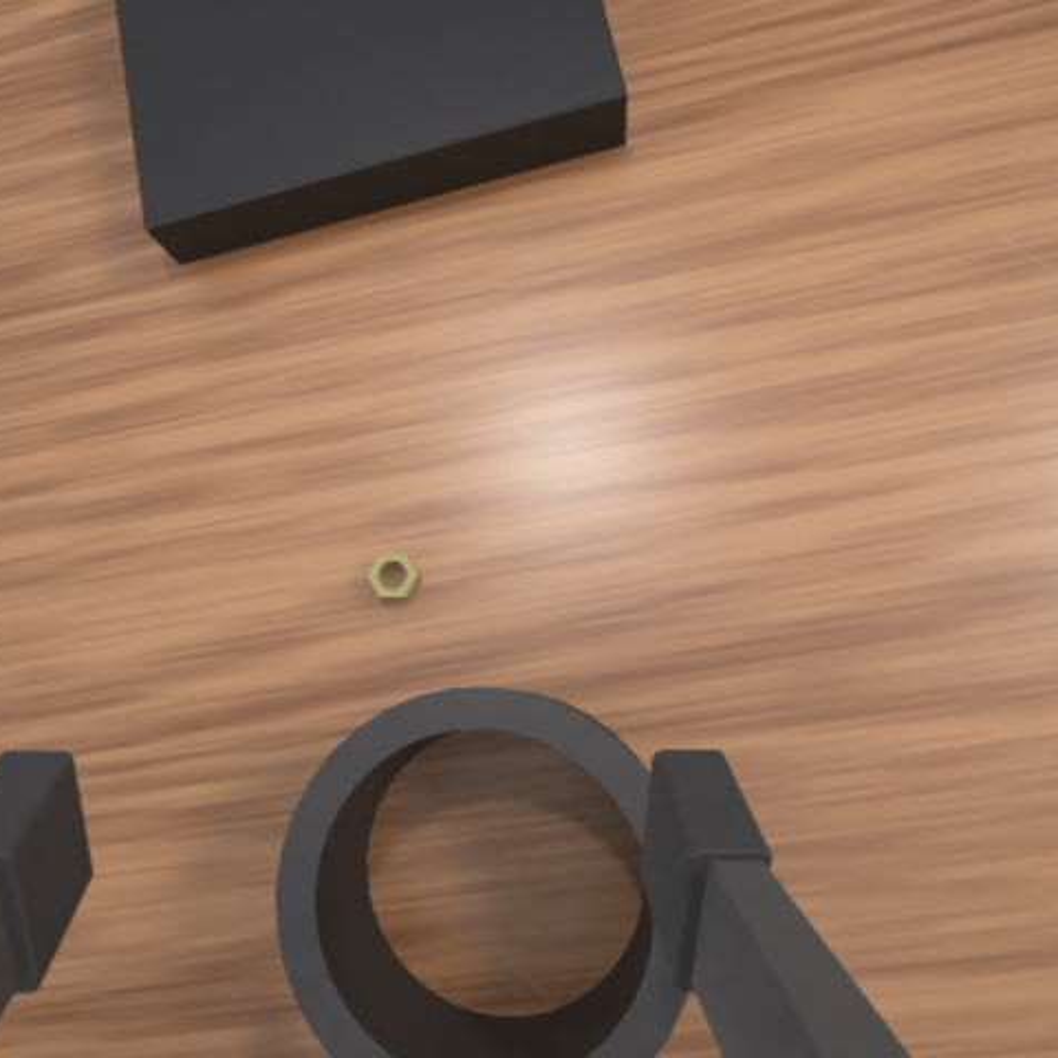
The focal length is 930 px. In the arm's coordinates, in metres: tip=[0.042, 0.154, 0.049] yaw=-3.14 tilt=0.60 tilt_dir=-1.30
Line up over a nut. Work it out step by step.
Nut: pixel (384, 567)
Spot straight below the gripper: (481, 761)
Gap right in the picture: about -0.027 m
Gap up in the picture: about 0.055 m
Picture right, in the arm's axes = (cos(yaw), sin(yaw)) = (cos(-3.14), sin(-3.14)) = (-1.000, -0.002)
Picture up, in the arm's axes = (-sin(yaw), cos(yaw)) = (0.002, -1.000)
Move = gap right * picture right + gap up * picture up = -0.027 * (-1.000, -0.002) + 0.055 * (0.002, -1.000) = (0.027, -0.055) m
New position = tip + move = (0.042, 0.154) + (0.027, -0.055) = (0.069, 0.099) m
Distance to move = sqrt(0.027^2 + (-0.055)^2) = 0.061 m
Lined up before moving (within 0.02 m)? 0.061 >= 0.02, so no
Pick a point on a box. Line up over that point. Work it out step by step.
Box: pixel (351, 106)
Spot straight below the gripper: (481, 761)
Gap right in the picture: about -0.034 m
Gap up in the picture: about 0.190 m
Picture right, in the arm's axes = (cos(yaw), sin(yaw)) = (cos(-3.14), sin(-3.14)) = (-1.000, -0.002)
Picture up, in the arm's axes = (-sin(yaw), cos(yaw)) = (0.002, -1.000)
Move = gap right * picture right + gap up * picture up = -0.034 * (-1.000, -0.002) + 0.190 * (0.002, -1.000) = (0.034, -0.190) m
New position = tip + move = (0.042, 0.154) + (0.034, -0.190) = (0.076, -0.036) m
Distance to move = sqrt(0.034^2 + (-0.190)^2) = 0.193 m
Lined up before moving (within 0.02 m)? 0.193 >= 0.02, so no
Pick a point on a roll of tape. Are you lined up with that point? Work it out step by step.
Roll of tape: pixel (353, 944)
Spot straight below the gripper: (481, 761)
Gap right in the picture: about -0.029 m
Gap up in the picture: about -0.043 m
Picture right, in the arm's axes = (cos(yaw), sin(yaw)) = (cos(-3.14), sin(-3.14)) = (-1.000, -0.002)
Picture up, in the arm's axes = (-sin(yaw), cos(yaw)) = (0.002, -1.000)
Move = gap right * picture right + gap up * picture up = -0.029 * (-1.000, -0.002) + (-0.043) * (0.002, -1.000) = (0.029, 0.043) m
New position = tip + move = (0.042, 0.154) + (0.029, 0.043) = (0.071, 0.197) m
Distance to move = sqrt(0.029^2 + 0.043^2) = 0.052 m
Lined up (within 0.02 m)? 0.052 >= 0.02, so no
